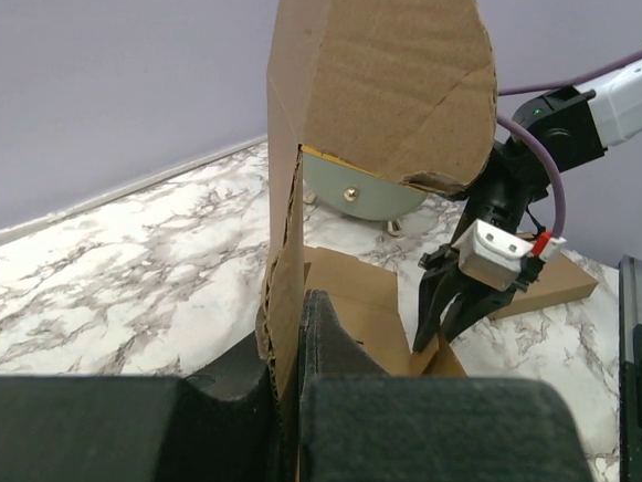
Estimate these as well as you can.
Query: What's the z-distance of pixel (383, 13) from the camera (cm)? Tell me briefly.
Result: Around 9.0 centimeters.
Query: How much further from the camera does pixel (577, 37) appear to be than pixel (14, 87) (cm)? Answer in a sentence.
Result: That's about 16.6 centimeters.
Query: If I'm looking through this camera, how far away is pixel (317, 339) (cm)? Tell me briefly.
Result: Looks like 9.8 centimeters.
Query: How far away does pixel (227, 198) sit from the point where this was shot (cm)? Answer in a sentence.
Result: It's about 70.7 centimeters away.
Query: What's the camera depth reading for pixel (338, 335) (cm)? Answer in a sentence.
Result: The depth is 10.1 centimeters.
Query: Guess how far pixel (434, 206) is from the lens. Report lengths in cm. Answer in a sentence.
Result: It's roughly 80.8 centimeters from the lens.
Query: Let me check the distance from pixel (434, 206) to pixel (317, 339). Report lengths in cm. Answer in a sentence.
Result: My estimate is 74.6 centimeters.
